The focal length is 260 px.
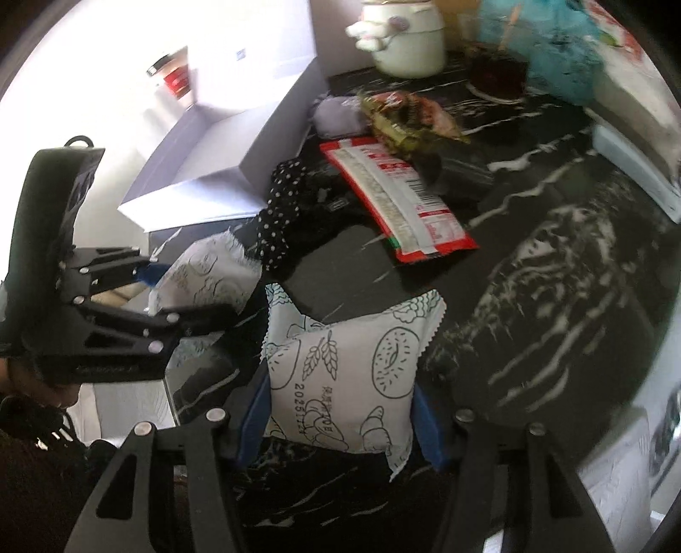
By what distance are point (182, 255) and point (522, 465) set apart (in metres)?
0.207

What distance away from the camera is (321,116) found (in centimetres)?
20.5

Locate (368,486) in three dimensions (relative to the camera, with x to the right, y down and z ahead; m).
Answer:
(0.018, 0.114, 0.124)

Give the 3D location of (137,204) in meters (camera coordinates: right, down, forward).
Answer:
(-0.230, -0.102, 0.223)

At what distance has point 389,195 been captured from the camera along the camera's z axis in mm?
166

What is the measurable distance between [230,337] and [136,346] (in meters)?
0.093

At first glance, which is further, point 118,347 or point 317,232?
point 317,232

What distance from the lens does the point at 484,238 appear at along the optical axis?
0.513 ft

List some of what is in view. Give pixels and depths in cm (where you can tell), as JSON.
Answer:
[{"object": "black marbled bench", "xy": [553, 277], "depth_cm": 13.2}, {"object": "cream jar", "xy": [408, 38]}]

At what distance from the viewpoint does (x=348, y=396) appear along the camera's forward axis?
9.4cm

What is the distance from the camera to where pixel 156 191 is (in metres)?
0.196

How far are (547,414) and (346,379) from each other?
129mm

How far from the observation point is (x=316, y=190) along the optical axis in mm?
192

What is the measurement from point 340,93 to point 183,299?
31.4cm

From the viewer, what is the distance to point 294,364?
0.337ft

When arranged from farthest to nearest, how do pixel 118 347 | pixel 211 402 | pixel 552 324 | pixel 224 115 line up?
pixel 224 115
pixel 211 402
pixel 552 324
pixel 118 347

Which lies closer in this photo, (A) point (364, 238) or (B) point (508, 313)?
(B) point (508, 313)

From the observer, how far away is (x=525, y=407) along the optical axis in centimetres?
11.3
